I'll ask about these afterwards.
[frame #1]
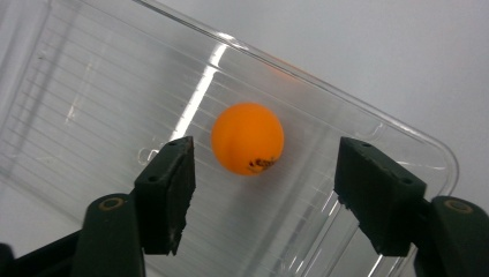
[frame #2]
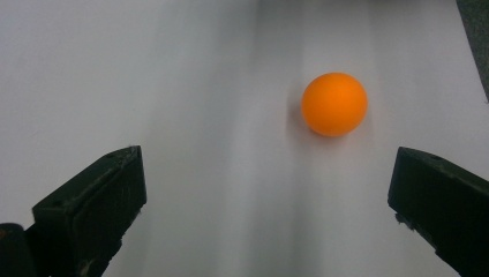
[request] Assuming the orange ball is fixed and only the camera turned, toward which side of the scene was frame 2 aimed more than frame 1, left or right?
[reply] left
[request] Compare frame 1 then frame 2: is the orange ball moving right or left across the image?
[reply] right
